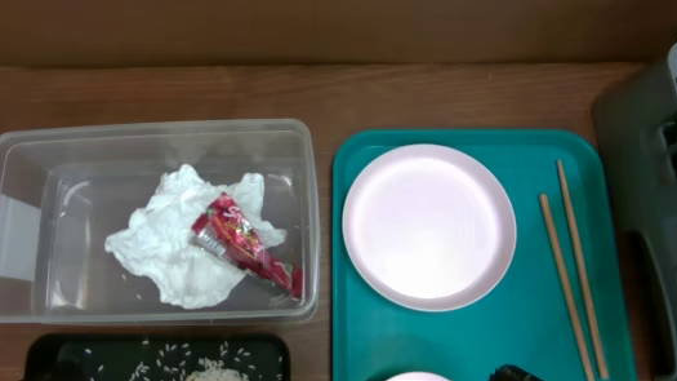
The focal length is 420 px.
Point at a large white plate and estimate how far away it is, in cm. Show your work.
Pixel: (427, 211)
Opposite edges: (343, 227), (515, 227)
Size in the image = 515 - 343 = 172 px
Real size ~ 18.7 cm
Depth = focal length * real size / size in the image = 420 * 18.7 / 172 = 45.7 cm
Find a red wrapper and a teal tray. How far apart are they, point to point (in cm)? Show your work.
Red wrapper: at (227, 238), depth ~ 42.8 cm
Teal tray: at (511, 329), depth ~ 44.7 cm
Difference across the image ~ 31.7 cm
Depth difference = 44.7 - 42.8 = 1.9 cm
Straight-line distance = sqrt(difference across the image**2 + depth difference**2) = sqrt(31.7**2 + 1.9**2) = 31.8 cm
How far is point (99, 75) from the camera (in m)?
0.542
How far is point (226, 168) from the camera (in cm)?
48.7
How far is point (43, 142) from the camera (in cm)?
41.9
